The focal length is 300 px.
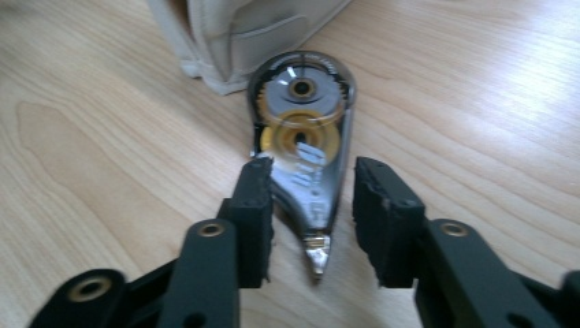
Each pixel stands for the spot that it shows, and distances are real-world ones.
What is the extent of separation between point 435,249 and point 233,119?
106 millimetres

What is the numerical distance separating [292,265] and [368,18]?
15.9 centimetres

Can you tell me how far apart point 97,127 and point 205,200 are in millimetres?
72

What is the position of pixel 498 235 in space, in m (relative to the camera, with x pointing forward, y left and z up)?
(0.109, -0.078, -0.026)

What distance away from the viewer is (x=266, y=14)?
124 millimetres

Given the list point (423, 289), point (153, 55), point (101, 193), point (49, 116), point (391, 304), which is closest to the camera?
point (423, 289)

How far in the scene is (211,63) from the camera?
13.2 cm

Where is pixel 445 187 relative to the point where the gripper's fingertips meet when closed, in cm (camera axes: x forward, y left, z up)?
(0.8, -5.5, -0.1)

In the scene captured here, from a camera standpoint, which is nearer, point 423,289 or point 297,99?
point 423,289

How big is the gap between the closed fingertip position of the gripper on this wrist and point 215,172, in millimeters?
43

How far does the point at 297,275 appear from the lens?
105mm

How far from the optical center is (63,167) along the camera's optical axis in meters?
0.132

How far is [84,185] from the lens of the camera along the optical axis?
127 mm

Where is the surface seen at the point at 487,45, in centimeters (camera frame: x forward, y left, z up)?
(16.7, -11.3, 6.8)

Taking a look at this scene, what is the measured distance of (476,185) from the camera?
0.121m

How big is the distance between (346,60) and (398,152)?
0.065 meters

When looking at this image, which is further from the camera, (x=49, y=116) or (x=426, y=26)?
(x=426, y=26)

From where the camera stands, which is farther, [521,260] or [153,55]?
[153,55]

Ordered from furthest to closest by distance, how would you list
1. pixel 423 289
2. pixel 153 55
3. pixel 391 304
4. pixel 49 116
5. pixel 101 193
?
1. pixel 153 55
2. pixel 49 116
3. pixel 101 193
4. pixel 391 304
5. pixel 423 289

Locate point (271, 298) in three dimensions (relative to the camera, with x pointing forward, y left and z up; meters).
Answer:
(0.101, 0.006, -0.046)

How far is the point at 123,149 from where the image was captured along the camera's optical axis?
136 mm

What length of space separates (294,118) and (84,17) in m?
0.191

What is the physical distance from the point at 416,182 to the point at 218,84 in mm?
102

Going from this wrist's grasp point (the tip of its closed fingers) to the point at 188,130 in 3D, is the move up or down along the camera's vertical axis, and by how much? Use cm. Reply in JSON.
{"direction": "up", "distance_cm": 2.4}

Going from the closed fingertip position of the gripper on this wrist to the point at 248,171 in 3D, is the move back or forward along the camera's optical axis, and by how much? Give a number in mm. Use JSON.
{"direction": "back", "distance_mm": 28}

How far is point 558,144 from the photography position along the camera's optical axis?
0.129m

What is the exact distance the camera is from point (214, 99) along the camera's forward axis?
151 millimetres
